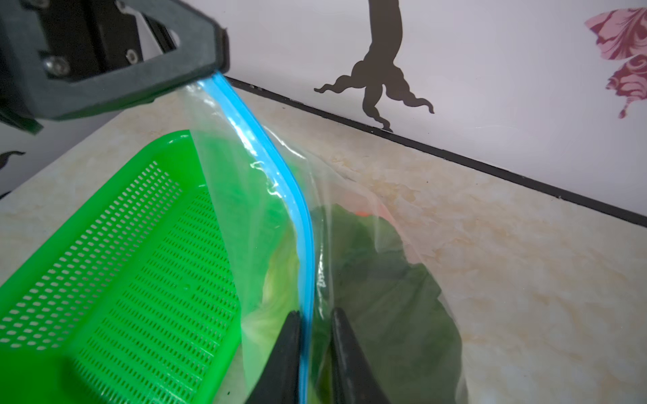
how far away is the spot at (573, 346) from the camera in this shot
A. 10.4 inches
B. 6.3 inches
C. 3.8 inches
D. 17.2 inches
A
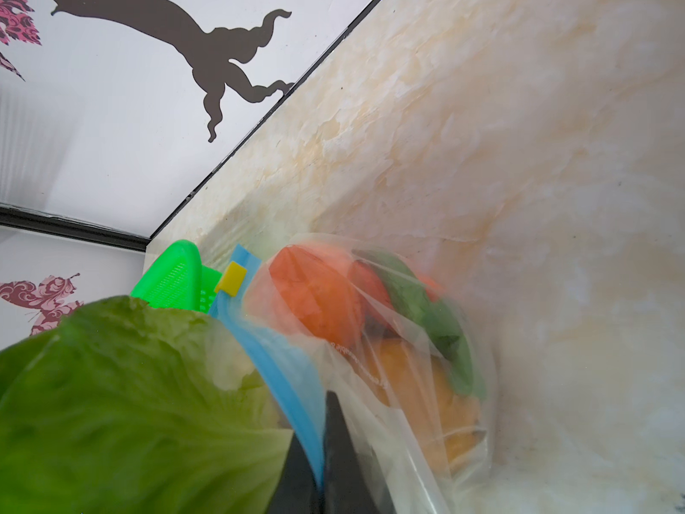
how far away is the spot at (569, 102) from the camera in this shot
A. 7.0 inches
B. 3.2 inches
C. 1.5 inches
A
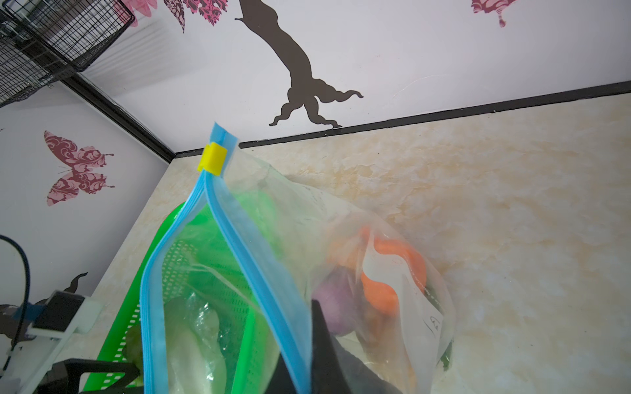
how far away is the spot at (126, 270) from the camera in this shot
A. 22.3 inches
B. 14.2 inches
A
